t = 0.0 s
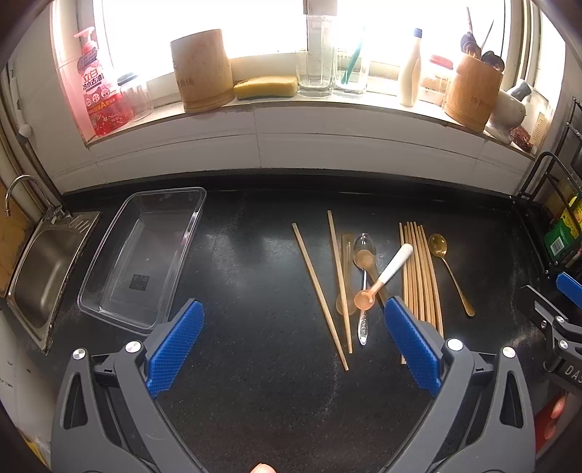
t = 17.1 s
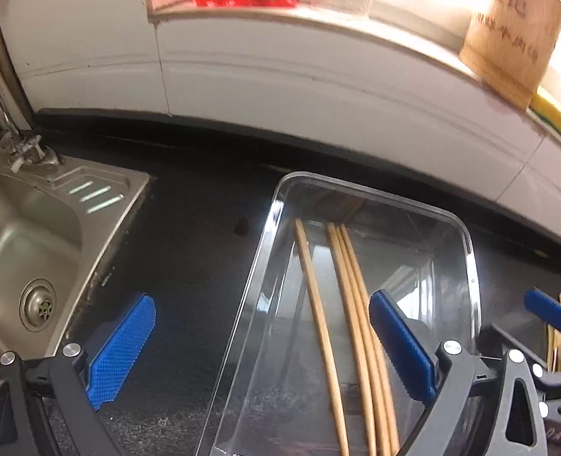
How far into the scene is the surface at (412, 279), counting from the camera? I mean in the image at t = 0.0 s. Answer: Roughly 0.297 m
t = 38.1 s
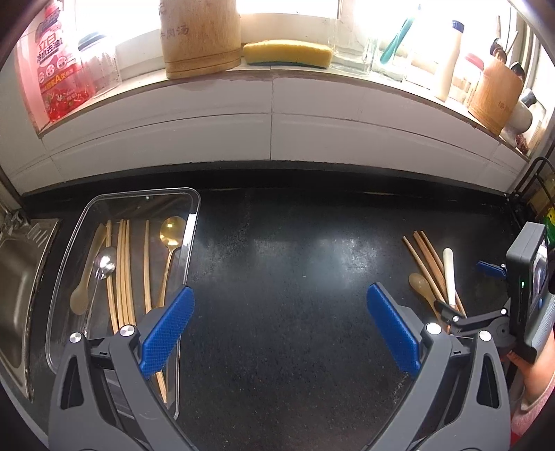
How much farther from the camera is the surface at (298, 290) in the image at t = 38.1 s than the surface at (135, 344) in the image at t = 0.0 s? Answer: 0.164 m
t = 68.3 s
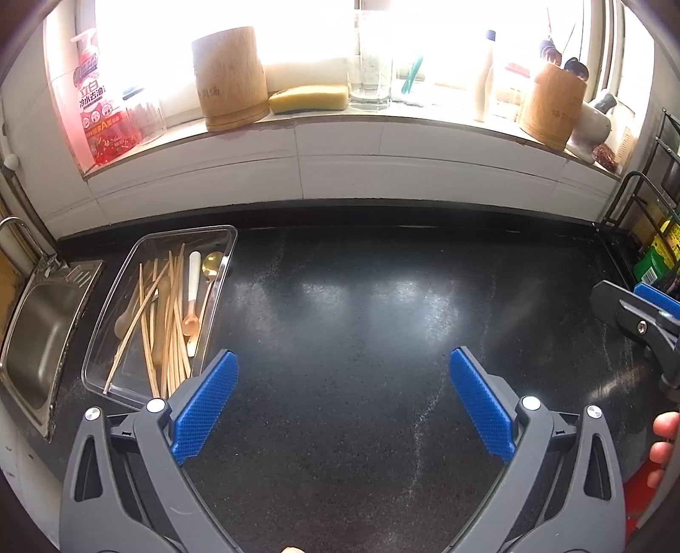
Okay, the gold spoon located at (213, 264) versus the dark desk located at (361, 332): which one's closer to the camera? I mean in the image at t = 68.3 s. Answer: The dark desk
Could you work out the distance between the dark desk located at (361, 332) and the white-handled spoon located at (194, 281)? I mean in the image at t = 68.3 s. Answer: Roughly 0.243 m
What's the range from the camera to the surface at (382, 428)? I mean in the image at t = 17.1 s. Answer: Roughly 0.157 m
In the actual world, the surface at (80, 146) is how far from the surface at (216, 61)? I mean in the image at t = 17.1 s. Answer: Roughly 0.254 m
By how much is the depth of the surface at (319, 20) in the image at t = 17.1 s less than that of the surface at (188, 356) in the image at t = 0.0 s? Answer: 0.073 m
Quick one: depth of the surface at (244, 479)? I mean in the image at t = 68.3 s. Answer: Roughly 0.189 m
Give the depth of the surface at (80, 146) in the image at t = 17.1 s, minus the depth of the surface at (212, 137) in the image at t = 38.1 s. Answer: 0.040 m
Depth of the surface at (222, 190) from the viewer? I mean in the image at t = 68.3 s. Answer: Roughly 0.369 m
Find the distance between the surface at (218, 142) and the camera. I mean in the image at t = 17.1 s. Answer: Roughly 0.292 m
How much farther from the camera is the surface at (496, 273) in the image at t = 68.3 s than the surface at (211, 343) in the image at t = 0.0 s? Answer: 0.086 m
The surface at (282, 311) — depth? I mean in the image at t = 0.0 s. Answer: Roughly 0.285 m
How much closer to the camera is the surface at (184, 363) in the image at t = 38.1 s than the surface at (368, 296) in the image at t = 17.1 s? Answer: 0.057 m
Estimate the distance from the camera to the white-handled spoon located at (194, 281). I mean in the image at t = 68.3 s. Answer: Roughly 0.331 m
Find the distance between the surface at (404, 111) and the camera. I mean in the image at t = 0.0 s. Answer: Roughly 0.293 m
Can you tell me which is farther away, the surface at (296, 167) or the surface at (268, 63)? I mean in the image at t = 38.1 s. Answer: The surface at (296, 167)
